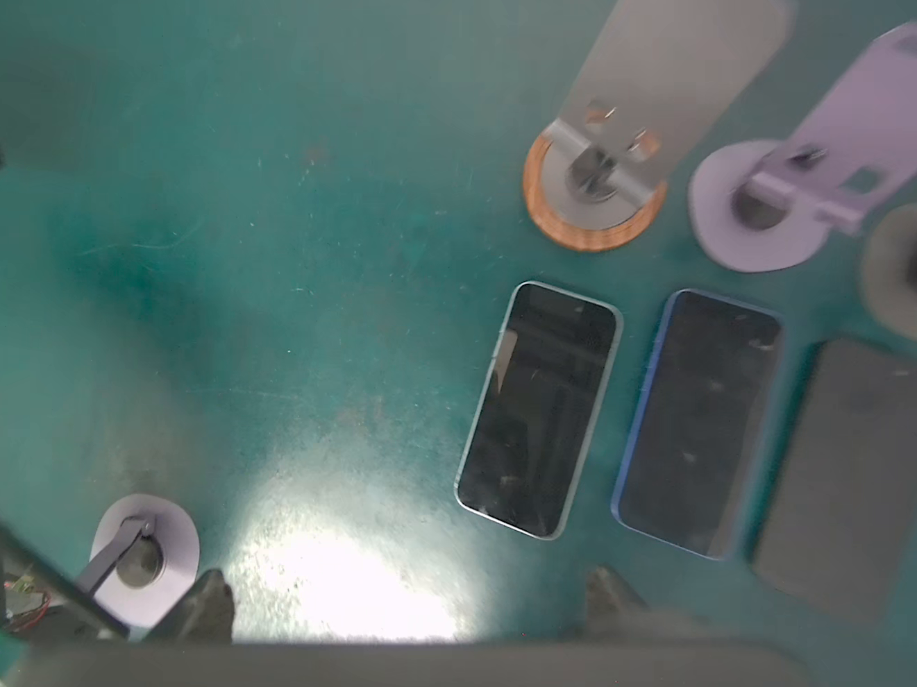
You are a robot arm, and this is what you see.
Query: I'm about to grab the phone at (526,448). How wide is it? A rough figure will do.
Result: 0.07 m
